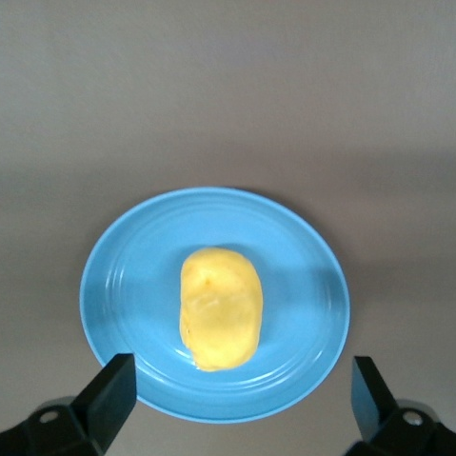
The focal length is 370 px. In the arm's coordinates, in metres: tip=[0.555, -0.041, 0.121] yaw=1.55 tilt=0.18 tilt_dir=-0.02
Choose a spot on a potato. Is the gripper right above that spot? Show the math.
Potato: pixel (222, 294)
Going straight down, the gripper lands at: (254, 277)
Error right in the image ≈ -0.021 m
Error up in the image ≈ -0.005 m
Image right, in the arm's axes = (cos(yaw), sin(yaw)) = (cos(1.55), sin(1.55)) = (0.021, 1.000)
Image up, in the arm's axes = (-sin(yaw), cos(yaw)) = (-1.000, 0.021)
Move = error right · image right + error up · image up = -0.021 · (0.021, 1.000) + (-0.005) · (-1.000, 0.021) = (0.005, -0.021) m
New position = tip + move = (0.555, -0.041) + (0.005, -0.021) = (0.560, -0.062) m
Length of the move = √(0.005² + (-0.021)²) = 0.022 m
Lined up (within 0.02 m)? 0.022 ≥ 0.02, so no
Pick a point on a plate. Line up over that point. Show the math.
Plate: pixel (130, 281)
Going straight down, the gripper lands at: (254, 277)
Error right in the image ≈ -0.095 m
Error up in the image ≈ -0.012 m
Image right, in the arm's axes = (cos(yaw), sin(yaw)) = (cos(1.55), sin(1.55)) = (0.021, 1.000)
Image up, in the arm's axes = (-sin(yaw), cos(yaw)) = (-1.000, 0.021)
Move = error right · image right + error up · image up = -0.095 · (0.021, 1.000) + (-0.012) · (-1.000, 0.021) = (0.010, -0.095) m
New position = tip + move = (0.555, -0.041) + (0.010, -0.095) = (0.565, -0.136) m
Length of the move = √(0.010² + (-0.095)²) = 0.096 m
Lined up before the move (within 0.02 m)? 0.096 ≥ 0.02, so no
